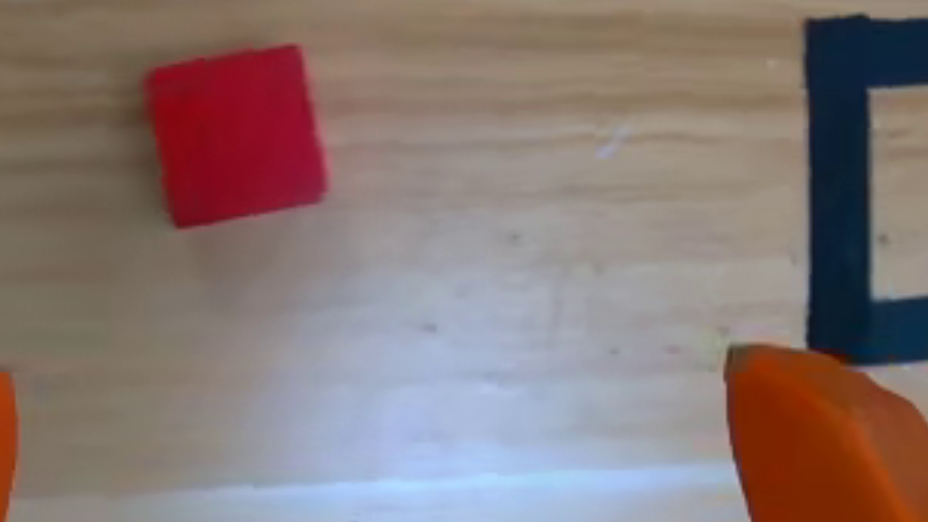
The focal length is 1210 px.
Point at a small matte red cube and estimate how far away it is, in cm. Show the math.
Location: (236, 141)
Edges: (222, 57), (251, 213)
Size in the image = sqrt((251 - 222)**2 + (213 - 57)**2) = 159 px
Actual size ~ 4.0 cm
Depth = focal length * actual size / size in the image = 1210 * 4.0 / 159 = 30.4 cm
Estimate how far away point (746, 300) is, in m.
0.35
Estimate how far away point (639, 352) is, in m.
0.35
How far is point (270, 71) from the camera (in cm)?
30.4
